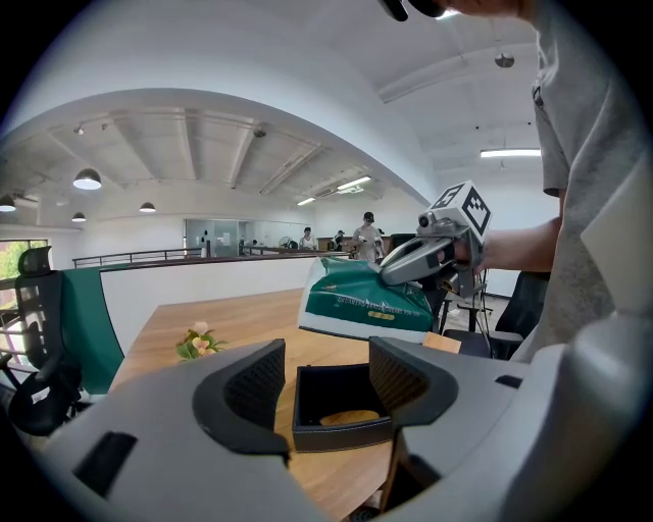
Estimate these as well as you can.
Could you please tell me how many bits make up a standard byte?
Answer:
Eight bits
Which lies at a shorter distance from the camera: the spot at (461, 270) or the spot at (294, 361)?
Answer:
The spot at (461, 270).
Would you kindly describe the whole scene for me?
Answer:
This is a bright indoor space with white walls, a curved arch and lamps on the ceiling. In the foreground, a person in a grey top is using a hand-held device above a wooden table, while other people can be seen in the background beyond a low wall.
I wonder if the pack near (366, 299) is further away from the camera than the spot at (417, 189). True or false?
Answer:
False.
Ranking the spot at (419, 175) and the spot at (274, 214) by distance from the camera, which comes out farther?
Answer:
The spot at (274, 214).
Tell me how far into the scene the spot at (260, 175) sits, measured from the camera. (in feet)
Answer:
15.2 feet.
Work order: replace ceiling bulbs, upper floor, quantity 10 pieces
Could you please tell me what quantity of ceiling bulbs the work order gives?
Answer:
The work order gives a quantity of 10 pieces.
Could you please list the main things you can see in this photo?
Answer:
I can see a wooden table, a green and white package, a dark open box, some flowers, office chairs, hanging lamps and a few people.
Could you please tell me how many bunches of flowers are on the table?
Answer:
There is one small bunch of flowers on the table.
